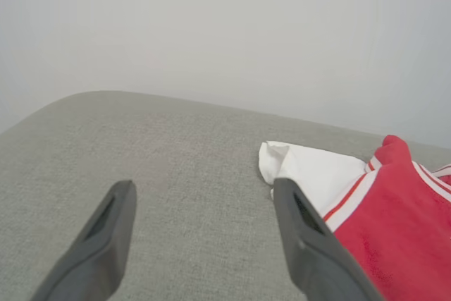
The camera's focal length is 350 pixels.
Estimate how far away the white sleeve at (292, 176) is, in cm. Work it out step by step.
Physical size ≈ 8.6 cm
Endpoints: (259, 169), (349, 188)
Apparent size = √((349 - 259)² + (188 - 169)²) = 92 px
Depth = focal length · physical size / apparent size = 350 · 8.6 / 92 = 32.7 cm
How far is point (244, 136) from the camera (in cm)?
41.6
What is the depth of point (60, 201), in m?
0.30
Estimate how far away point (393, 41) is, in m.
0.57
